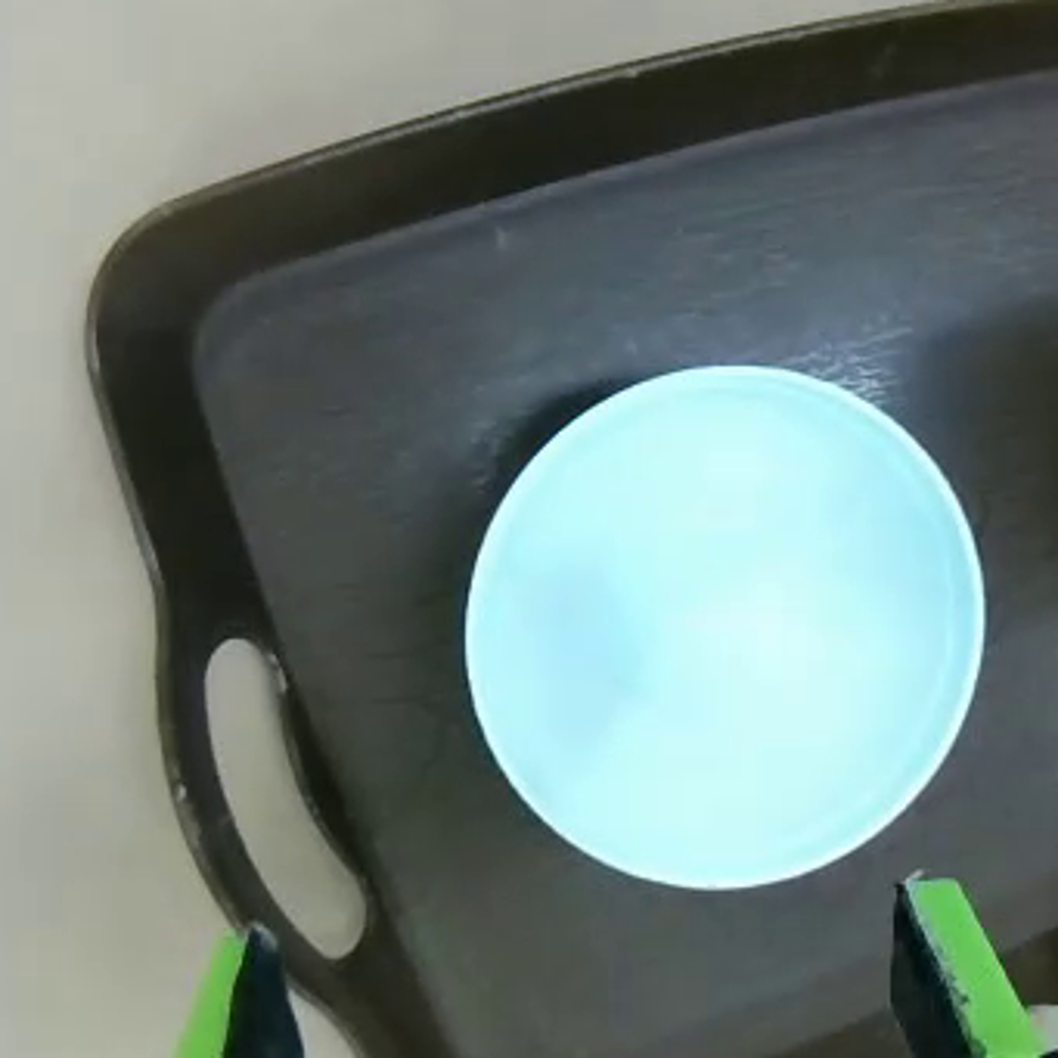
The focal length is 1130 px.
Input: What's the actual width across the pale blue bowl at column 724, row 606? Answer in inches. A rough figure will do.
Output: The pale blue bowl at column 724, row 606: about 5 inches.
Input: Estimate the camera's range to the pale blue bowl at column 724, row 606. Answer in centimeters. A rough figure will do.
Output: Maybe 27 centimeters.
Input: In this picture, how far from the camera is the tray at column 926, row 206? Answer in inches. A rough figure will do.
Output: It's about 12 inches away.
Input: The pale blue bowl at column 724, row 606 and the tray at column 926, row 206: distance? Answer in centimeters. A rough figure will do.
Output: ~12 centimeters
